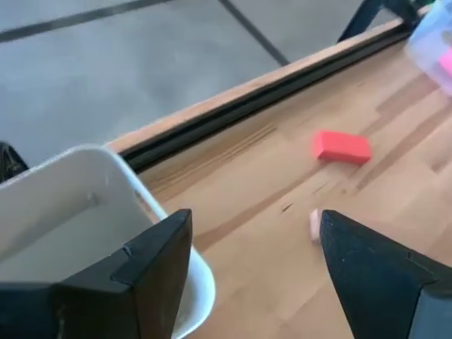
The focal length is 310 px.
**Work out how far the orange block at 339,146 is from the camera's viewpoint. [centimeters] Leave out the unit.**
34.5

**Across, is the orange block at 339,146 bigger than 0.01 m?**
yes

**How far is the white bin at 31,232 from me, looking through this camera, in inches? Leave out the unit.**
9.3

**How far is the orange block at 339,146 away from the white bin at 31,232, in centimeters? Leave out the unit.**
30.8

